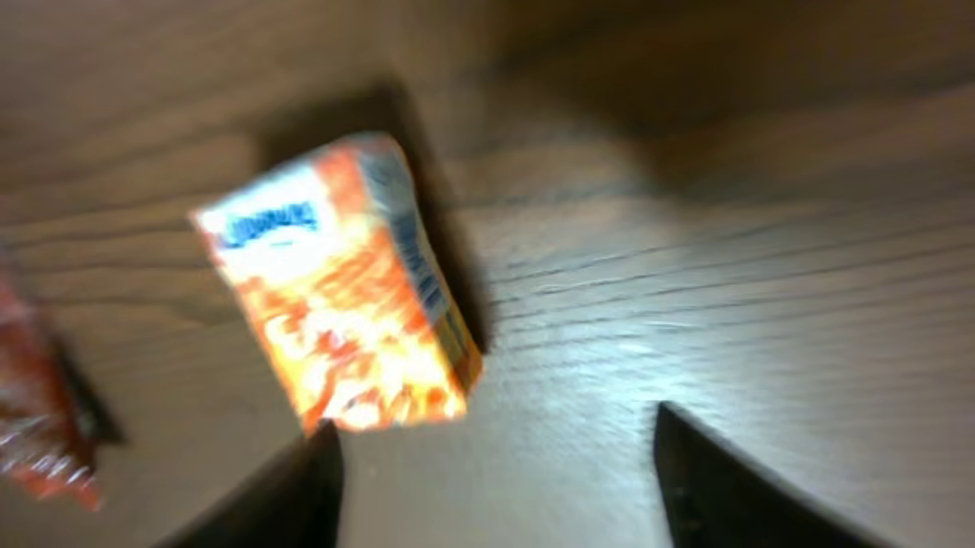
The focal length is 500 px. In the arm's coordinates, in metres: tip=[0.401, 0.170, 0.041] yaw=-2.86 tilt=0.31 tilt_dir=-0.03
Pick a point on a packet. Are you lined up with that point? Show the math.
Packet: pixel (316, 236)
Where the gripper would land: (535, 338)
Error right in the picture ≈ -0.044 m
Error up in the picture ≈ 0.035 m
Picture right, in the arm's axes = (cos(yaw), sin(yaw)) = (cos(-2.86), sin(-2.86)) = (-0.961, -0.278)
Picture up, in the arm's axes = (-sin(yaw), cos(yaw)) = (0.278, -0.961)
Move = error right × picture right + error up × picture up = -0.044 × (-0.961, -0.278) + 0.035 × (0.278, -0.961) = (0.052, -0.021) m
New position = tip + move = (0.401, 0.170) + (0.052, -0.021) = (0.453, 0.149) m
Length of the move = √(0.052² + (-0.021)²) = 0.056 m
Lined up (within 0.02 m)? 0.056 ≥ 0.02, so no
